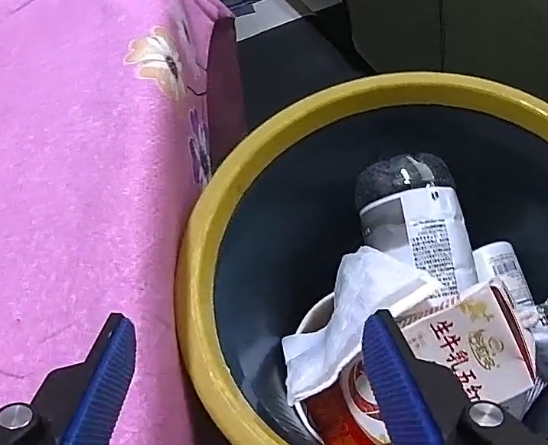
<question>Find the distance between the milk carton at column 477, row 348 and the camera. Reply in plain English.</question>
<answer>Measured from the camera, the milk carton at column 477, row 348 is 18.5 cm away.</answer>
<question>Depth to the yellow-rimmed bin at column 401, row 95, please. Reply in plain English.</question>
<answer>The range from the camera to the yellow-rimmed bin at column 401, row 95 is 25.8 cm.</answer>
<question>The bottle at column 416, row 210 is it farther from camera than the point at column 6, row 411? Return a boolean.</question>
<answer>true</answer>
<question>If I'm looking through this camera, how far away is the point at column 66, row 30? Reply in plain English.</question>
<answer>The point at column 66, row 30 has a depth from the camera of 29.8 cm.</answer>
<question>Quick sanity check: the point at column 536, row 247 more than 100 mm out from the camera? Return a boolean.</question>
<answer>true</answer>
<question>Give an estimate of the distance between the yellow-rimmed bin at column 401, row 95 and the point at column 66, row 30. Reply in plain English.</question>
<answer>From the yellow-rimmed bin at column 401, row 95 to the point at column 66, row 30 it is 23.6 cm.</answer>
